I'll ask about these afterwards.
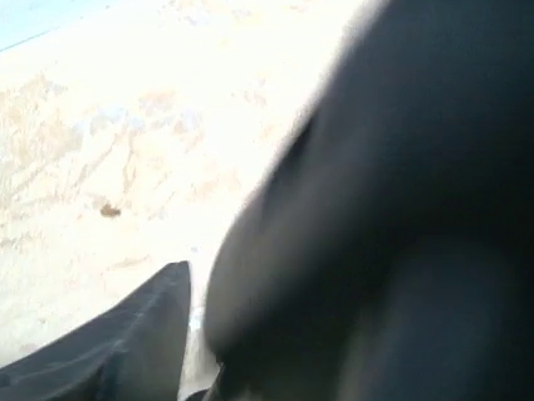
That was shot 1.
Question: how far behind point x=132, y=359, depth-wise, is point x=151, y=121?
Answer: Approx. 28.5 cm.

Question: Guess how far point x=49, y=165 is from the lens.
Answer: Approx. 34.6 cm.

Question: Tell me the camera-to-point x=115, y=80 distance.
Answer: Approx. 37.7 cm.

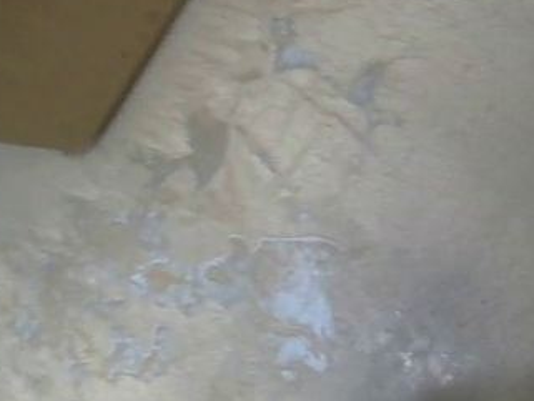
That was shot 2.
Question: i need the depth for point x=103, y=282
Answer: Approx. 22.3 cm.

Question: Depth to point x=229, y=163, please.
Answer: Approx. 19.8 cm.

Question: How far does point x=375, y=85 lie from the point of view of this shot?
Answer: Approx. 17.3 cm.

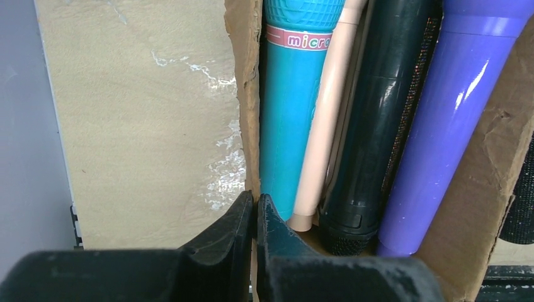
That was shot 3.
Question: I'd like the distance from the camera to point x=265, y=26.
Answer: Approx. 15.0 cm.

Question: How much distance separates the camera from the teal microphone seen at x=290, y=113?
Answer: Approx. 16.5 cm.

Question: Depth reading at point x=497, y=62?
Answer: Approx. 14.7 cm.

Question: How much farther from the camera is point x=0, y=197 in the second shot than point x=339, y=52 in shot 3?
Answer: 7.7 cm.

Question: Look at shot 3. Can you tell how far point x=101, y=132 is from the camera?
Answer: Approx. 27.7 cm.

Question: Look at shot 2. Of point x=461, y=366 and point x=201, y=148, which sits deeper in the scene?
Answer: Point x=201, y=148.

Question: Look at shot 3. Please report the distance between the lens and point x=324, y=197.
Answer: Approx. 21.7 cm.

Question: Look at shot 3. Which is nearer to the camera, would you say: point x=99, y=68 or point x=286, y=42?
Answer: Point x=286, y=42.

